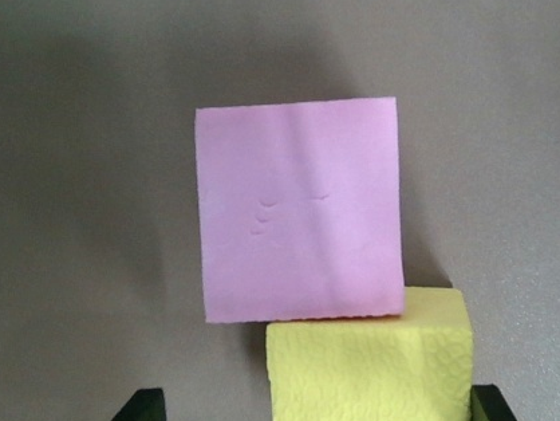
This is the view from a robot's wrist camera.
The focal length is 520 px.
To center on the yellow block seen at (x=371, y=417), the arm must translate right.
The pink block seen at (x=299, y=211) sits 5.9 cm from the gripper's fingertips.
